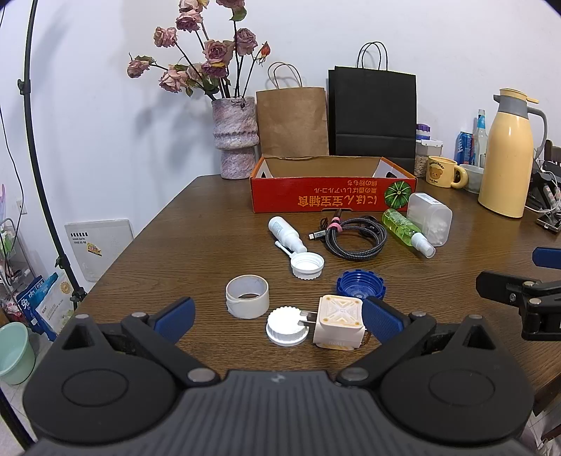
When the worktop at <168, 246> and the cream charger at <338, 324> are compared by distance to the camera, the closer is the cream charger.
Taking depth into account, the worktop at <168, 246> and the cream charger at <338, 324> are 31.4cm apart.
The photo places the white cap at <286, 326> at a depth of 22.8cm.
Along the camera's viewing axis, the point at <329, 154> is 77.3cm out.
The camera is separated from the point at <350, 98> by 64.0cm.
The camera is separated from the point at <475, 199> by 56.5cm.
